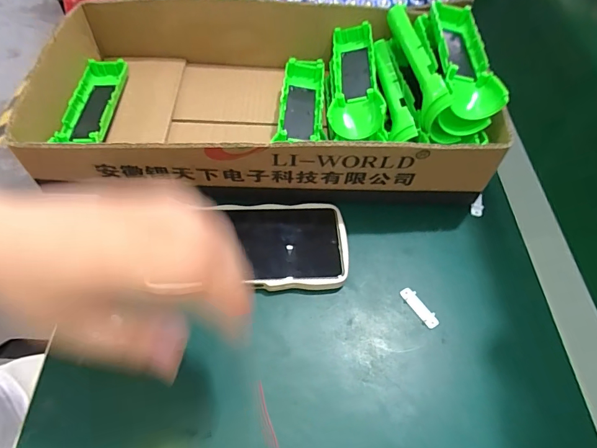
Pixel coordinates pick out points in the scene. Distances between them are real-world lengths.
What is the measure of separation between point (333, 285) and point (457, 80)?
0.704ft

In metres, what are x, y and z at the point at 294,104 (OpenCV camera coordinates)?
(-0.004, -0.126, 0.424)

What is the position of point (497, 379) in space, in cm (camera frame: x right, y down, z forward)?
(15.1, 11.8, 30.5)

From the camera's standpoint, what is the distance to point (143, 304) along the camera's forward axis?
0.614ft

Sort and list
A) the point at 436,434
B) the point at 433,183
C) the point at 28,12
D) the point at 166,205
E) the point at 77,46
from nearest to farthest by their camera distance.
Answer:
the point at 166,205, the point at 436,434, the point at 433,183, the point at 77,46, the point at 28,12

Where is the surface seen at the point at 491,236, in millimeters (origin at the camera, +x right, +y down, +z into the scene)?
(181, 12, 377)

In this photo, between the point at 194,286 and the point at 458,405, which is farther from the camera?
the point at 458,405

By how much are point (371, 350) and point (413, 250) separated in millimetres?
103

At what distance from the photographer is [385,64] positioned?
1.347ft

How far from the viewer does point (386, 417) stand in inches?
11.31

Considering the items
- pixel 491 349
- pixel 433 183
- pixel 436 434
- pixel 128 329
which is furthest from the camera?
pixel 433 183

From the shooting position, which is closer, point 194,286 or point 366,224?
point 194,286

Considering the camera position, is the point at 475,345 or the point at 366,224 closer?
the point at 475,345

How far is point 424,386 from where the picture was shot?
0.987 feet

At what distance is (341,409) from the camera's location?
28.9 cm

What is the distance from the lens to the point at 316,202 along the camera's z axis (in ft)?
1.233

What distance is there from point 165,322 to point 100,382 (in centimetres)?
14.3

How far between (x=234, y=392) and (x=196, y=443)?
0.130 ft

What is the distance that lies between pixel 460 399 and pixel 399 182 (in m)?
0.179

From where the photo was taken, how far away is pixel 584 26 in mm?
1253

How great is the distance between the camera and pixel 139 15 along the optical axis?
442mm

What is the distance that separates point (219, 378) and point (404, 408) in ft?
0.445

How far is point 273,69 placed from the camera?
1.637 feet
